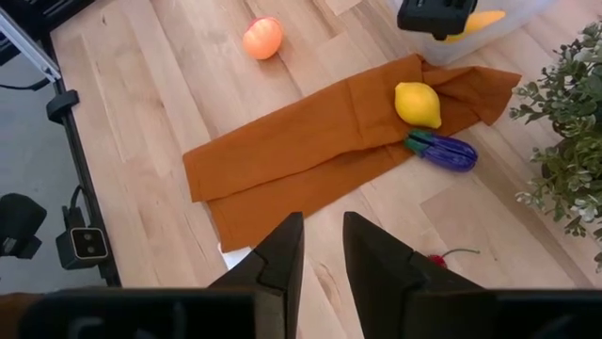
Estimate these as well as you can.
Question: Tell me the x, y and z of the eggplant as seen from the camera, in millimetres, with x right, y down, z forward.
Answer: (154, -22, 321)

